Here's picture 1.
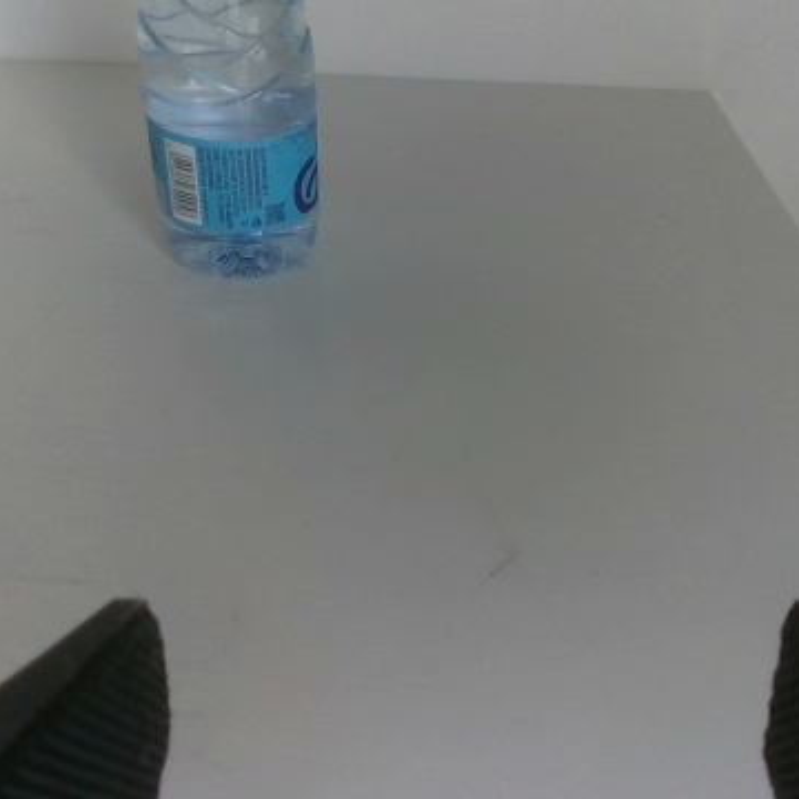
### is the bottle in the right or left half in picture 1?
Left.

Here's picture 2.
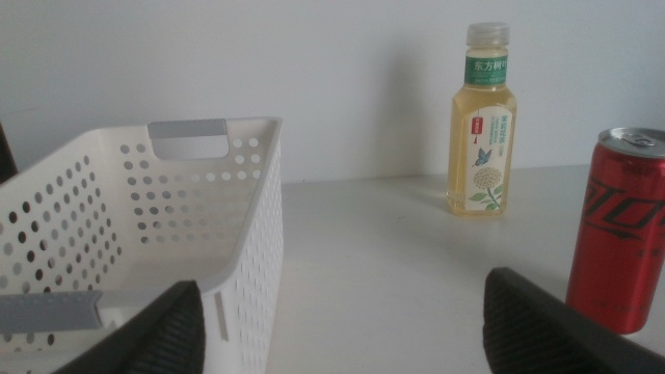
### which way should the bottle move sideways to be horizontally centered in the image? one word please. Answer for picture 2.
Left.

